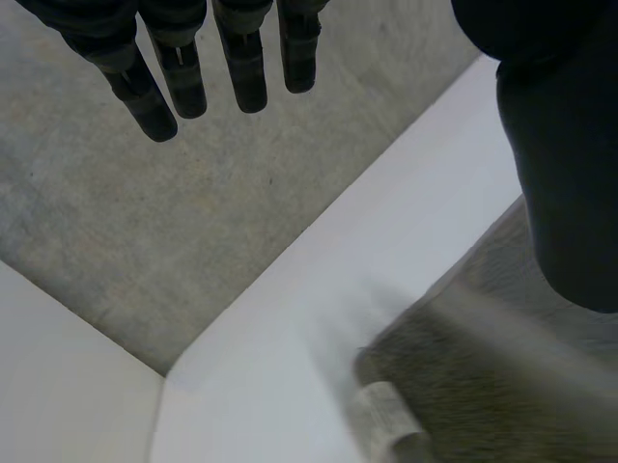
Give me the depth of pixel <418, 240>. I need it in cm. 36.4 cm
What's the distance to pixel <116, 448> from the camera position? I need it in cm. 43.2 cm
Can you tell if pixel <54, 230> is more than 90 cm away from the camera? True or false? false
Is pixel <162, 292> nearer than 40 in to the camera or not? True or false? true
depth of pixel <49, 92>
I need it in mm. 515 mm
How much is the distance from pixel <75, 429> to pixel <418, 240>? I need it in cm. 42.2 cm
